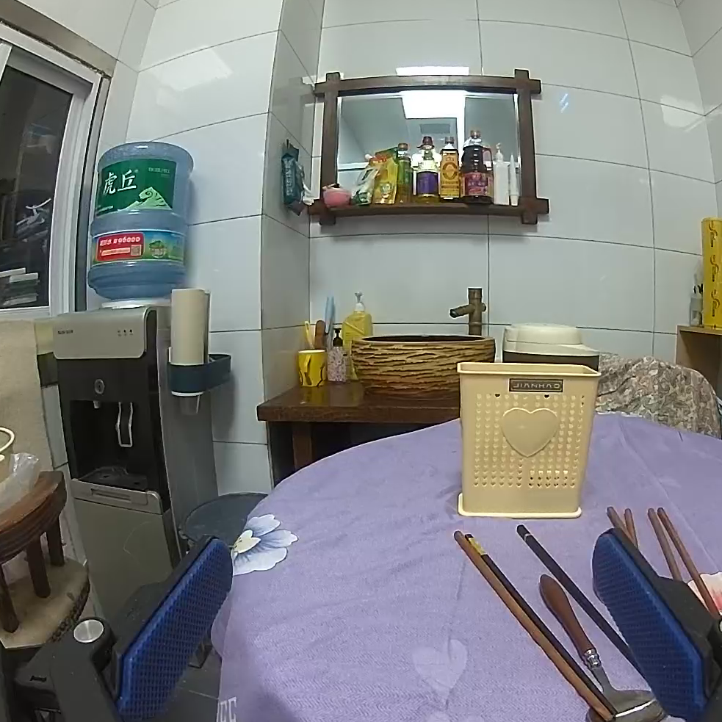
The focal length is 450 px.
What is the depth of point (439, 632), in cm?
28.1
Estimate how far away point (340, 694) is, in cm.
22.1
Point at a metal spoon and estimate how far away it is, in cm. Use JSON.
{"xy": [637, 711], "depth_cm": 18.1}
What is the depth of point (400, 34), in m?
1.225
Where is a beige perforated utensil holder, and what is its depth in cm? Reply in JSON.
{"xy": [526, 419], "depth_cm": 42.6}
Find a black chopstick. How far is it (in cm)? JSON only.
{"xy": [535, 545], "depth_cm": 38.9}
